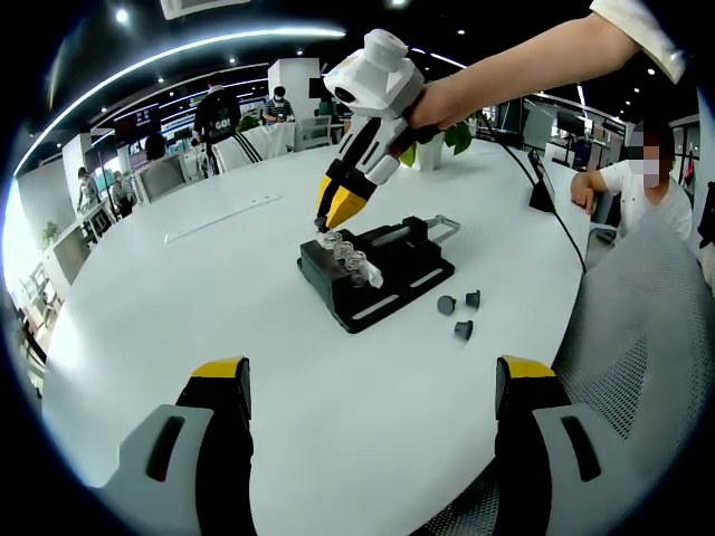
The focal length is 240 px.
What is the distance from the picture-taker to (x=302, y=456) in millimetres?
115

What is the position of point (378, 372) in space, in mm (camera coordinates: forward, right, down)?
(175, 9, 91)

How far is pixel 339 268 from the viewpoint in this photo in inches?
8.60

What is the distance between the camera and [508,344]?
0.602ft

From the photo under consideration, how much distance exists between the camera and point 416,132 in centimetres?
20.3

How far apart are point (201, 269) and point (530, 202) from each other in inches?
27.16

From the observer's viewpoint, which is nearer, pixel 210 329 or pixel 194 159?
pixel 210 329

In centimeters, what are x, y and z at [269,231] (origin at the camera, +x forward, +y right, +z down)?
(38.3, -16.8, -4.8)

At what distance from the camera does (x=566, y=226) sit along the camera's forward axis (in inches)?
15.04

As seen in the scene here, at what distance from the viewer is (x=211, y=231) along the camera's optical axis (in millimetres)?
402

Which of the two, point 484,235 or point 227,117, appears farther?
point 227,117

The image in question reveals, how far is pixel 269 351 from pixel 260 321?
42 millimetres

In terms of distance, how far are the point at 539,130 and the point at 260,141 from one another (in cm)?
601.5

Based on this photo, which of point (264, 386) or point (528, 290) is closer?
point (264, 386)

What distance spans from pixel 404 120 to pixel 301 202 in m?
0.346

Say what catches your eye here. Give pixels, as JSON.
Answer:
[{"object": "grey mesh chair", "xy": [647, 324]}]

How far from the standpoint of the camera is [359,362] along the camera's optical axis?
18.4 centimetres

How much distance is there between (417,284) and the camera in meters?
0.257
